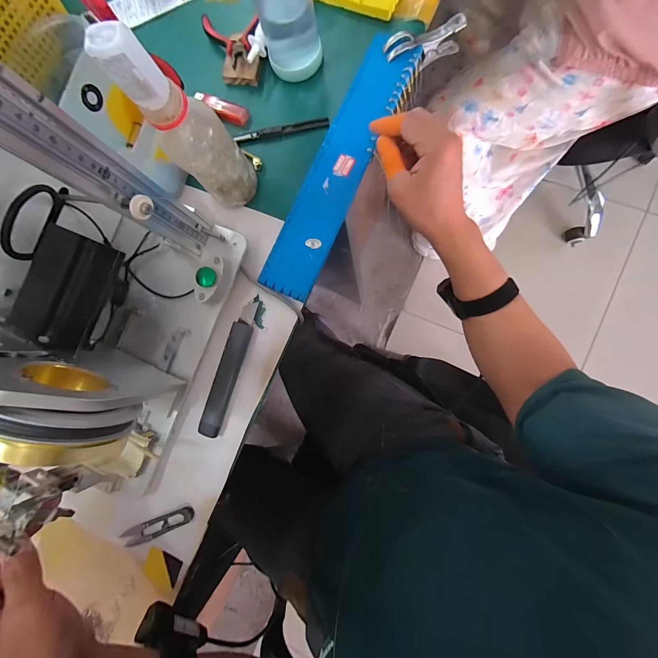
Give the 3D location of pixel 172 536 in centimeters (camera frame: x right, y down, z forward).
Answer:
(-19.4, 25.9, 39.2)

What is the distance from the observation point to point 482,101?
657 millimetres

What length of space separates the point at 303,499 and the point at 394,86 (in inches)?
26.58

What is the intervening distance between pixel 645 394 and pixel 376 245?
3.226 ft

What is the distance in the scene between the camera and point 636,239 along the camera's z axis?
996mm

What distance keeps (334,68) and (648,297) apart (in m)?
1.19

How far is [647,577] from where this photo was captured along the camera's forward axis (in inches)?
6.34

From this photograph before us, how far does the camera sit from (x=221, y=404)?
1.274 ft

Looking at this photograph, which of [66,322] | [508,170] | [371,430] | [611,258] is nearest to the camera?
[66,322]

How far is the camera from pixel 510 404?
15.16 inches

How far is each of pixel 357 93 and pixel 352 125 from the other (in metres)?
0.04

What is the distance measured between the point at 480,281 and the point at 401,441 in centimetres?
28.3

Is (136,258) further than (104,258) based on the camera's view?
Yes

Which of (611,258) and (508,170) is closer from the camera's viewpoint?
(508,170)

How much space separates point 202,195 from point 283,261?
0.16m

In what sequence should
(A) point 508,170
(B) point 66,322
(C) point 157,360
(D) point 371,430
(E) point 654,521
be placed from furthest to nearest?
(A) point 508,170, (D) point 371,430, (C) point 157,360, (B) point 66,322, (E) point 654,521

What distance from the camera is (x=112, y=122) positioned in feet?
1.31

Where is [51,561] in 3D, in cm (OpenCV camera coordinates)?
(-36.4, 30.5, 41.3)

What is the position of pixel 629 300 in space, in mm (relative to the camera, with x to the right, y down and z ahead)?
(966, -93, 1012)

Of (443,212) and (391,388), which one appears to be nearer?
(443,212)

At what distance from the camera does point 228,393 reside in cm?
39.2

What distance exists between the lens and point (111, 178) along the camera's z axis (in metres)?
0.25

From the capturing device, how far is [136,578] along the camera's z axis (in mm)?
398
